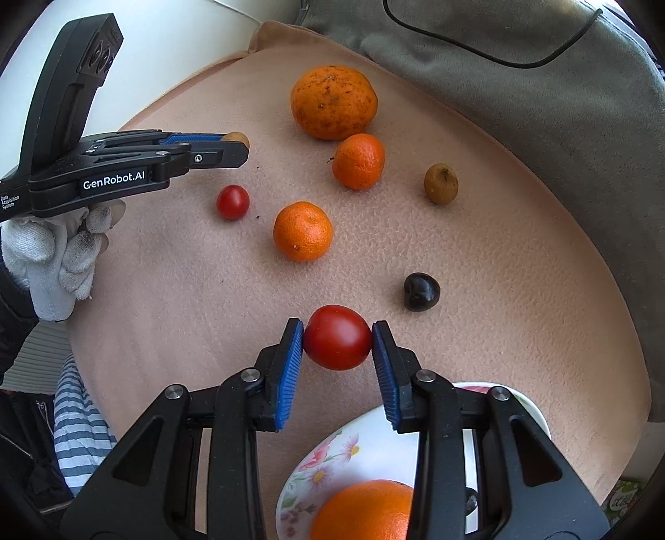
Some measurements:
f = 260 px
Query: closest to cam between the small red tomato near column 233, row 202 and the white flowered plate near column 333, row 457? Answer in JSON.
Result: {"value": "white flowered plate"}
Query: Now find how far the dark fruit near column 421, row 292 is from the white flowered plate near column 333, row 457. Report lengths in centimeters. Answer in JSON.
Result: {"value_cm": 10.6}
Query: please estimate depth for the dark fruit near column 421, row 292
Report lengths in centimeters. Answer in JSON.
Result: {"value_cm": 14.4}
